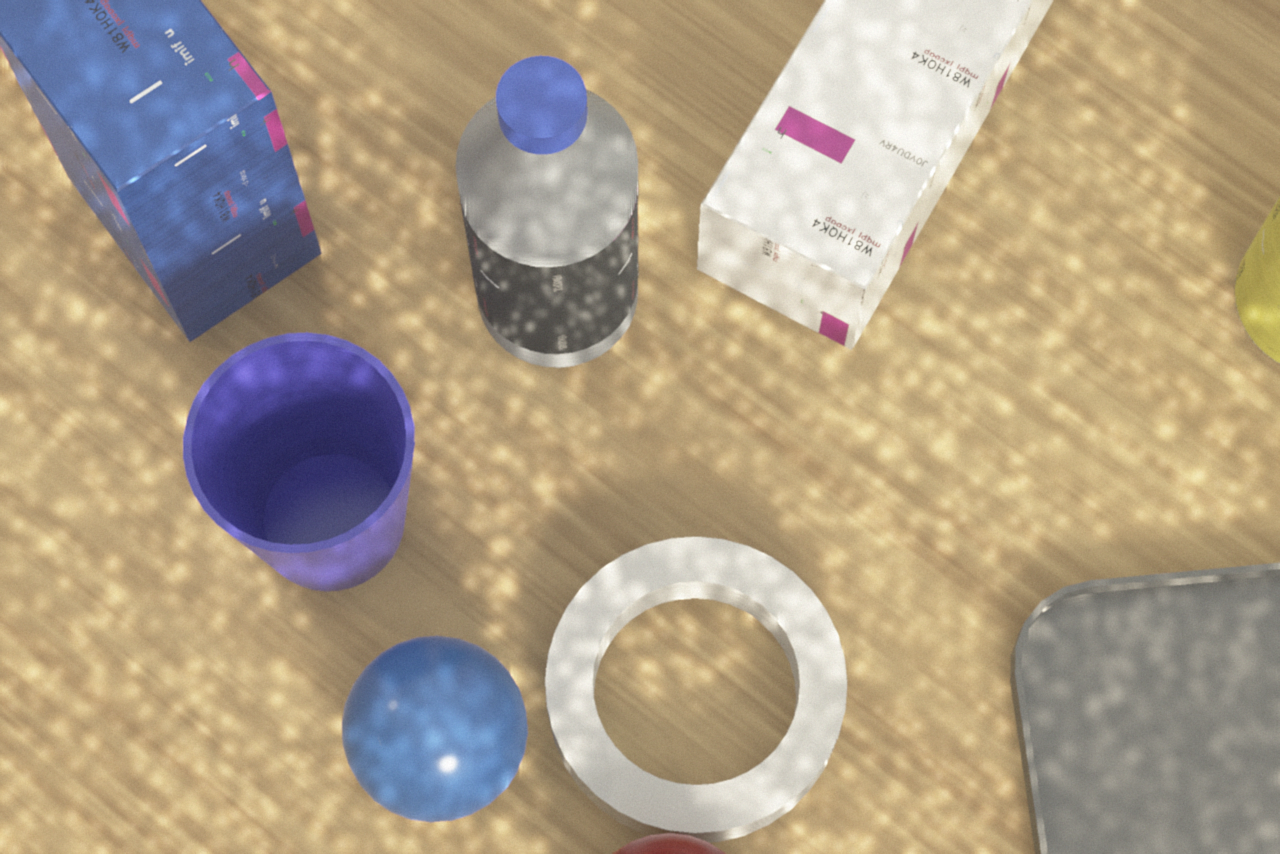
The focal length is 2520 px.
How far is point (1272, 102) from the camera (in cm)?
102.1
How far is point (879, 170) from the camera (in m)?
0.94
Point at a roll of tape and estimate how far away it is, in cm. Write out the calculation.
Location: (724, 583)
Edge pixels: (546, 673), (845, 704)
Apparent span = √((845 - 546)² + (704 - 673)²) = 301 px
True span ≈ 11.0 cm
Depth = focal length · true span / apparent span = 2520 · 11.0 / 301 = 92.1 cm
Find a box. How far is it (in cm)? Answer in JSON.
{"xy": [166, 145], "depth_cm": 85.4}
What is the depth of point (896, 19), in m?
0.96
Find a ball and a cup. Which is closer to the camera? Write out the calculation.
Ball: at (434, 728), depth ≈ 87.2 cm
Cup: at (304, 457), depth ≈ 96.6 cm
Depths: 87.2 < 96.6
Closer: ball
